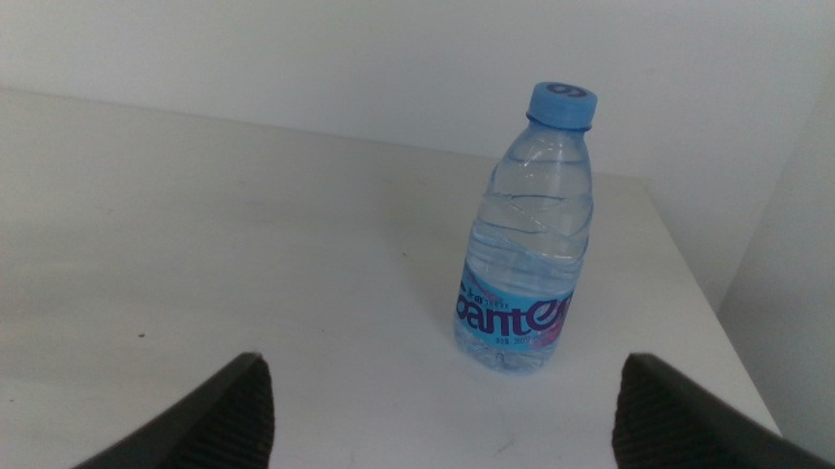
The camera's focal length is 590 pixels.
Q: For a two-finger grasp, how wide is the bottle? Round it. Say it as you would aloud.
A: two inches
